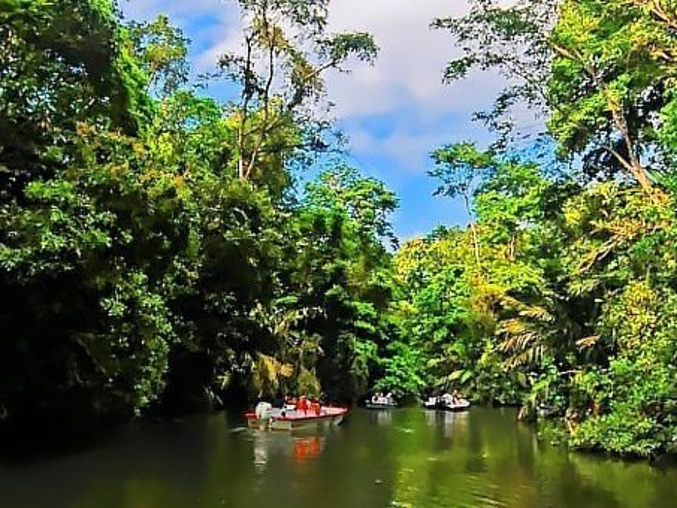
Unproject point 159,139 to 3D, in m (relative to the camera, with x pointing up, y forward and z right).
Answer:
(3.35, 27.07, -5.24)

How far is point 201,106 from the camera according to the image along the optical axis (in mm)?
35671

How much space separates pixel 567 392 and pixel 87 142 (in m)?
13.8

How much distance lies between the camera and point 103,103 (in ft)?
72.2

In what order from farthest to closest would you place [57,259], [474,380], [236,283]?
[474,380]
[236,283]
[57,259]

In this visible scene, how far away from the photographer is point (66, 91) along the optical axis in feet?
66.1

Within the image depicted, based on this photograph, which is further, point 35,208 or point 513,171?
point 513,171

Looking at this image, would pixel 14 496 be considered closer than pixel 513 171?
Yes

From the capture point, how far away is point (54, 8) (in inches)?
773

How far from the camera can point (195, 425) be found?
28394 mm

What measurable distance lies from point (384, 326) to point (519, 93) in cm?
2182

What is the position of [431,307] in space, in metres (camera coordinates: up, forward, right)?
(-2.93, 49.99, 5.12)

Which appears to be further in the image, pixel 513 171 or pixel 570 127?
pixel 513 171

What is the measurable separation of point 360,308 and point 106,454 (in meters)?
22.4

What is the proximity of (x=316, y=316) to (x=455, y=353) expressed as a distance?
38.6ft

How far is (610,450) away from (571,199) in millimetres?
7932

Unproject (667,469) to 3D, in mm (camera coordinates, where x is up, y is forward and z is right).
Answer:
(-4247, 17492, 6455)

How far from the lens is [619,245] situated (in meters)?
21.8

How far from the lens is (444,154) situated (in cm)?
4715

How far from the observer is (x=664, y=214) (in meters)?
18.6

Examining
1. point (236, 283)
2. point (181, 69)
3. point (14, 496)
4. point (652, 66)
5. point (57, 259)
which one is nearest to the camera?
point (14, 496)

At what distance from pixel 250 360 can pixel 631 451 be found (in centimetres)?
1582

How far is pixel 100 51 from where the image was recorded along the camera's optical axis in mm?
20796
